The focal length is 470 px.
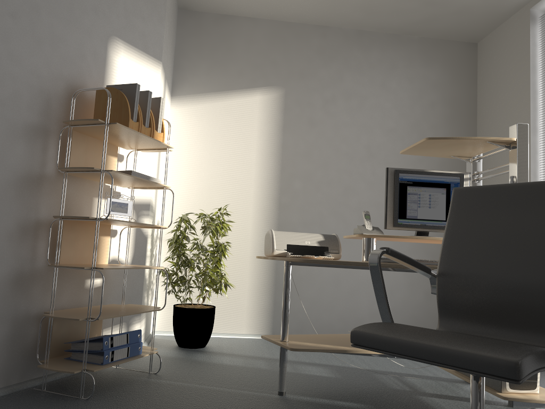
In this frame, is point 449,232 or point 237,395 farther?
point 237,395

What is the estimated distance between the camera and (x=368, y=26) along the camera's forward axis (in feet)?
15.0

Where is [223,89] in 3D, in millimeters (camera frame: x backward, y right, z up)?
(-4414, -460, 1073)

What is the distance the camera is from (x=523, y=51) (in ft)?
13.3

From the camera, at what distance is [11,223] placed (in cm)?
234

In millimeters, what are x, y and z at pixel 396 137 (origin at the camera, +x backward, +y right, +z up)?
(-4581, 1201, 654)

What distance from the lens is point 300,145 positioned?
4.45 m

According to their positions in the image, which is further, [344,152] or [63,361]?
[344,152]

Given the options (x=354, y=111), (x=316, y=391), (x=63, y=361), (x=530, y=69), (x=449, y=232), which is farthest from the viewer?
(x=354, y=111)

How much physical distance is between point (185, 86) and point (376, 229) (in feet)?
8.00

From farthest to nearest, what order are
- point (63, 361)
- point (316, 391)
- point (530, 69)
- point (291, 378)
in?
point (530, 69) > point (291, 378) > point (316, 391) > point (63, 361)

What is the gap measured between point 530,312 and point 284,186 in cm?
302

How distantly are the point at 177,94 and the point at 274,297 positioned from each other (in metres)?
2.06

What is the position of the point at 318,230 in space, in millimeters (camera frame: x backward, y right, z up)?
(-4395, 424, -240)

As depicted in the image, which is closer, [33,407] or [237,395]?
[33,407]

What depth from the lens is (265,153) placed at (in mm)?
4404

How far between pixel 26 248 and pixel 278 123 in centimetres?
261

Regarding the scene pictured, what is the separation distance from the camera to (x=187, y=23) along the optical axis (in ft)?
14.5

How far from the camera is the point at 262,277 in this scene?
4289mm

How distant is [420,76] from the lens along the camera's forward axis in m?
4.68

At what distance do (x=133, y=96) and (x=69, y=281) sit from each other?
3.67 ft

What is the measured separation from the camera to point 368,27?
460cm

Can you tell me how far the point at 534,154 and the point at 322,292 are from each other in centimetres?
213
